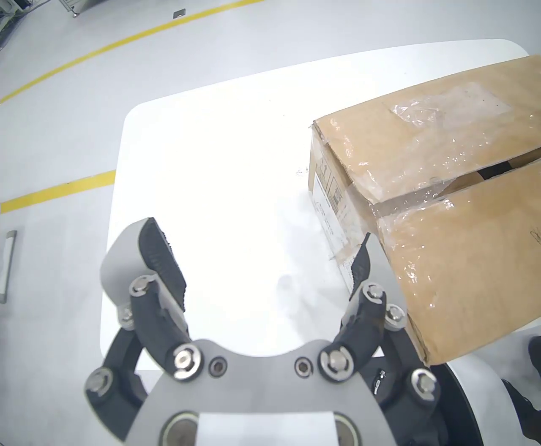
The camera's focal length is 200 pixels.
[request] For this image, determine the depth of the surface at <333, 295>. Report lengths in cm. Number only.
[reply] 31.1
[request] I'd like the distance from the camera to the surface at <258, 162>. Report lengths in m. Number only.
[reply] 0.397
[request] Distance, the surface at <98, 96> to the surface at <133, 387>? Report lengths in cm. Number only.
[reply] 216.3
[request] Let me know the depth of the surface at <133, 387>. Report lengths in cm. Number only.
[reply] 6.5
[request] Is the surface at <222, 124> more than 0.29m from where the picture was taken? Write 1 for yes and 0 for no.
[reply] 1
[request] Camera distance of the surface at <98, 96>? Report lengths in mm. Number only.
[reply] 1478
